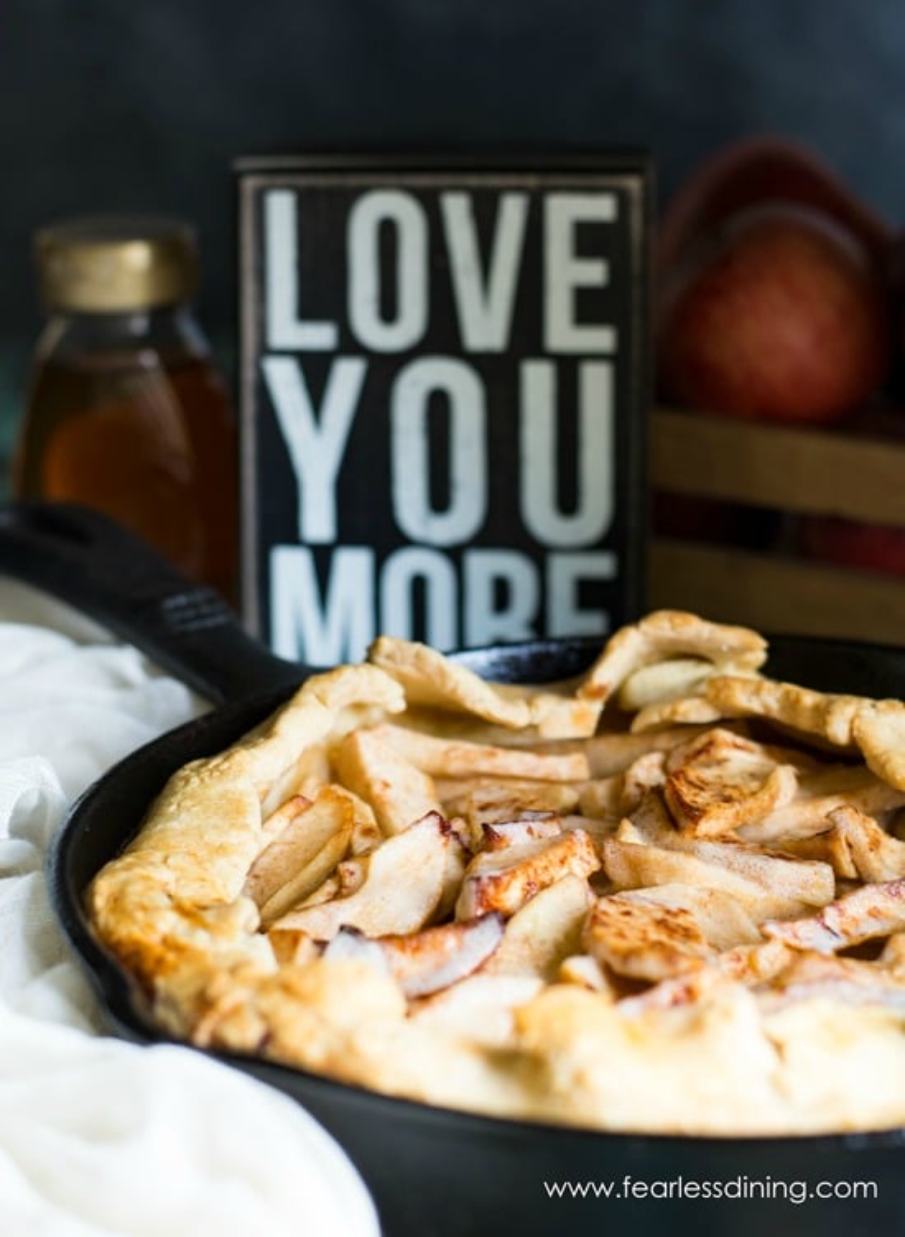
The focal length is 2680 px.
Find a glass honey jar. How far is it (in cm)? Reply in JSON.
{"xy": [132, 392], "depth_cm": 87.6}
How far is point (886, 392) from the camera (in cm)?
88.0
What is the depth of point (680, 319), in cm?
85.9
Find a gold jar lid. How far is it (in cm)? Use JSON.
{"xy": [116, 264], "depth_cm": 85.3}
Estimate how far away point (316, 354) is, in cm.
82.9
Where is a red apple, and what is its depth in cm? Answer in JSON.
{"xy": [774, 319], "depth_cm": 84.4}
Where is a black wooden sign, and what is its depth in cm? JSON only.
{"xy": [441, 397], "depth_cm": 82.9}
